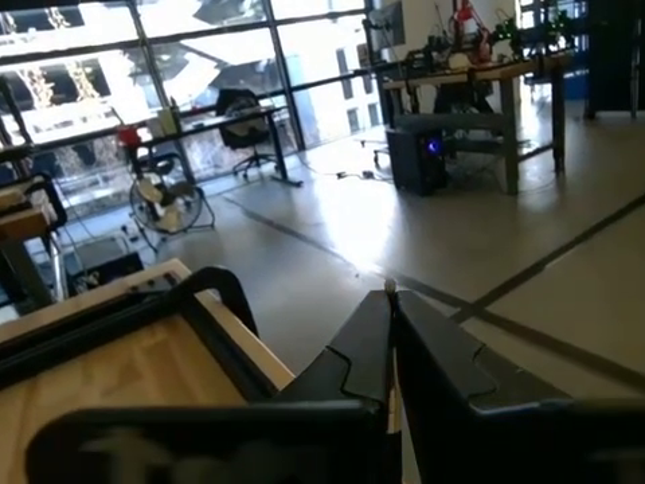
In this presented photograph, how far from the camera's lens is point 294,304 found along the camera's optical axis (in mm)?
2191

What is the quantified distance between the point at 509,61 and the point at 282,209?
2.048m

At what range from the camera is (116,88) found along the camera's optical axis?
4.210 metres

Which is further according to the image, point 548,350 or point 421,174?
point 421,174

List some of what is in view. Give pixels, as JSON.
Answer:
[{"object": "thin pale brush handle", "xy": [390, 285]}]

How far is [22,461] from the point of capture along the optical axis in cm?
33.9

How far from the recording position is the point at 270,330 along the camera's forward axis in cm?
203.6

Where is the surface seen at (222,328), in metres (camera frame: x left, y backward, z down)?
(0.095, -0.428, 0.083)

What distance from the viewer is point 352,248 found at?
8.741 feet

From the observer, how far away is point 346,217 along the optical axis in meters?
3.193

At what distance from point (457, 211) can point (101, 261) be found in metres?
2.045

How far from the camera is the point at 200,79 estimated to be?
177.35 inches

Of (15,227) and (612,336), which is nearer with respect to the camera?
(15,227)

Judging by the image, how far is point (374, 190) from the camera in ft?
11.903

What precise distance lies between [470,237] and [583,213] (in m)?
0.667

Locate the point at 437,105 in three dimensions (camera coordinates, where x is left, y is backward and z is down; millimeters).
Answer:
(-904, -3359, -1070)

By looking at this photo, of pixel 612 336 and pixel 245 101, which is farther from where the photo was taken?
pixel 245 101

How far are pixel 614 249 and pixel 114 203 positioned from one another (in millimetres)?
3961
